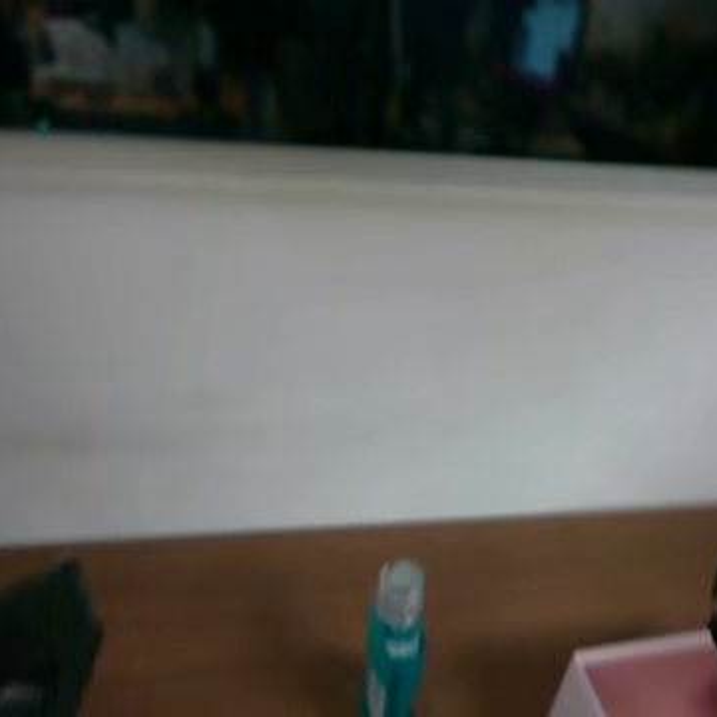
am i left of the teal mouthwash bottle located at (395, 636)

Nope

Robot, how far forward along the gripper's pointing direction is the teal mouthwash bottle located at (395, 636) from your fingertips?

Approx. 23.8 centimetres

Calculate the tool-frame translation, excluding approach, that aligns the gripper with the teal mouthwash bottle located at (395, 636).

Left by 1.2 centimetres; down by 28.6 centimetres

